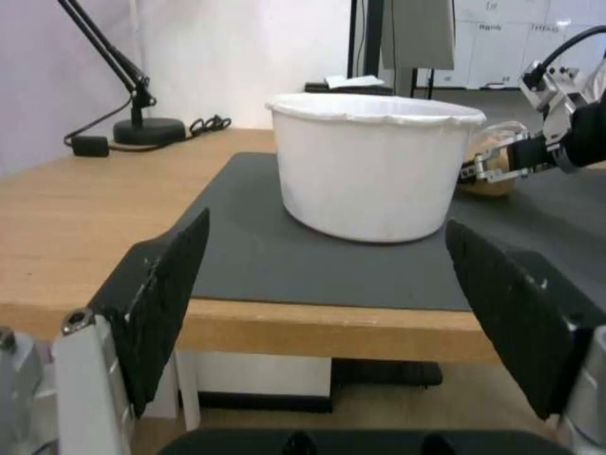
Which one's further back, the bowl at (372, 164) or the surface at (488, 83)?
the surface at (488, 83)
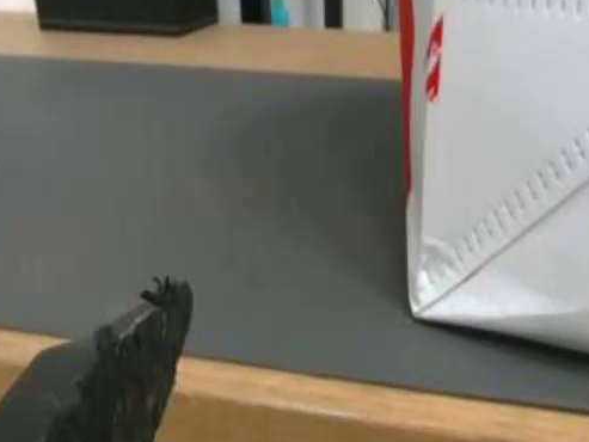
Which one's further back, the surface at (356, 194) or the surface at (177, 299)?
the surface at (356, 194)
